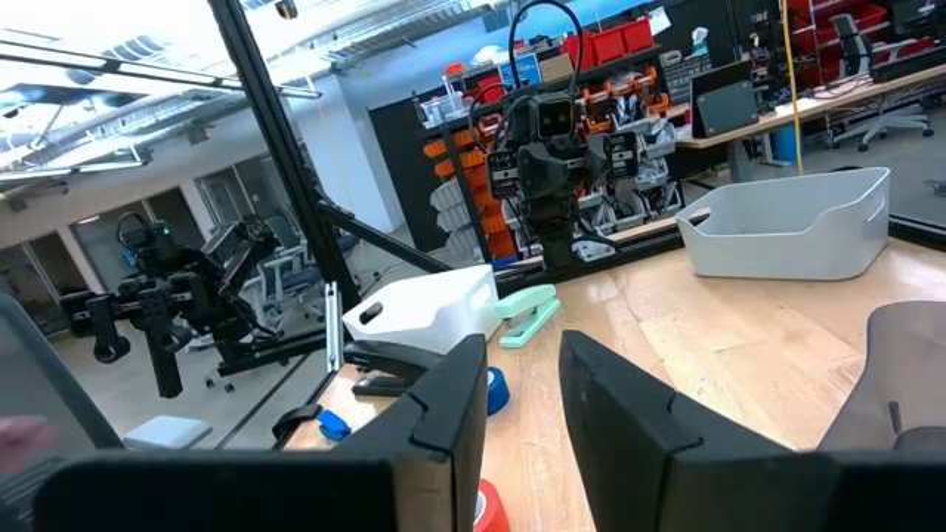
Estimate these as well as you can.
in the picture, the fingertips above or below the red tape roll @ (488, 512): above
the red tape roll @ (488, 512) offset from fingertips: left: 0.2 cm, down: 20.4 cm, forward: 14.2 cm
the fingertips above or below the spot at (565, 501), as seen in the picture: above
